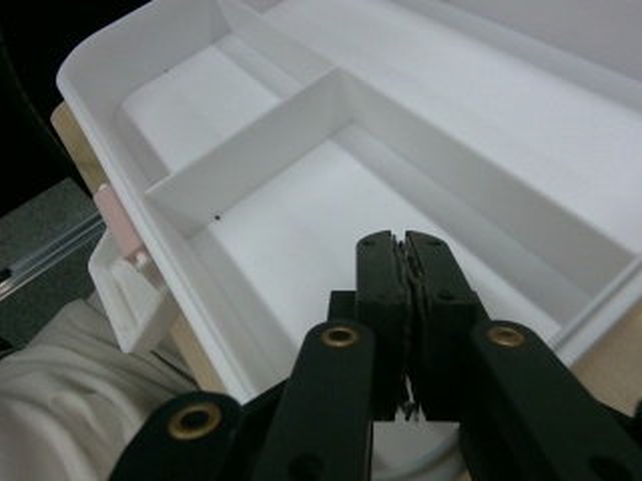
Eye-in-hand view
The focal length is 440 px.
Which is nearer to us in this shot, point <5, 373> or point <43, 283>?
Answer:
Point <5, 373>.
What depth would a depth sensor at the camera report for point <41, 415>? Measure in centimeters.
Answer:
Approximately 28.7 cm.
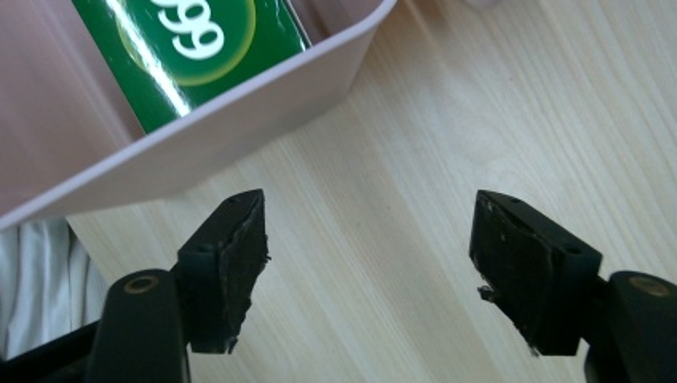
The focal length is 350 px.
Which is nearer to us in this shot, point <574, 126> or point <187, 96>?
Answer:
Point <187, 96>.
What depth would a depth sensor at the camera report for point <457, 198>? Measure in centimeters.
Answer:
Approximately 22.7 cm.
